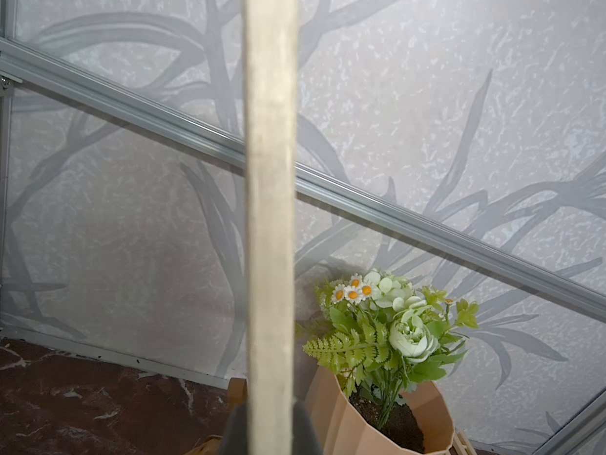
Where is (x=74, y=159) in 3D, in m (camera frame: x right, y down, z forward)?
(-0.301, -0.084, 0.406)

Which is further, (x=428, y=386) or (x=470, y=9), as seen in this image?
(x=428, y=386)

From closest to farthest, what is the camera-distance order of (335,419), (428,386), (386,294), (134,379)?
(386,294) → (335,419) → (134,379) → (428,386)

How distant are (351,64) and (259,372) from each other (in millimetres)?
427

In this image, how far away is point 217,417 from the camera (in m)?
0.521

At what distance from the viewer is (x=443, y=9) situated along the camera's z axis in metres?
0.414

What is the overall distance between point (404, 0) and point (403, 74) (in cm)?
7.5

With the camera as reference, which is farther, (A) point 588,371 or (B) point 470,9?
(A) point 588,371

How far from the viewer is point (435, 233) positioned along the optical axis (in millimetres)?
507

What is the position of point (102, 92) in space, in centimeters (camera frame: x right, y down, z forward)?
(-22.7, -14.3, 35.2)

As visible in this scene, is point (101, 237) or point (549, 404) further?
point (549, 404)

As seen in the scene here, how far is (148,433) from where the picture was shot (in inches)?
17.71

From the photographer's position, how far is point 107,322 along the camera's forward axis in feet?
1.702

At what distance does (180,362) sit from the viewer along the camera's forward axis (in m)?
0.579

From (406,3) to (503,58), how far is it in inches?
5.83

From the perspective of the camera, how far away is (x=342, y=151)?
46.8 cm

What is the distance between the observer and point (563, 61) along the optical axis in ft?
1.524

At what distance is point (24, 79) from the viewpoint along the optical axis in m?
0.335

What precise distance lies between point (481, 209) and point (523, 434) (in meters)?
0.607

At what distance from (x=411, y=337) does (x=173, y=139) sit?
35.5 centimetres

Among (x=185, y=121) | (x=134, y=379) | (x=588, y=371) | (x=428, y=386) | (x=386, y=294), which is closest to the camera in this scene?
(x=185, y=121)

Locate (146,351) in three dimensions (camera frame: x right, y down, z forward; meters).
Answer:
(-0.280, 0.206, 0.557)

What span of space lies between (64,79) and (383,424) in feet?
1.997
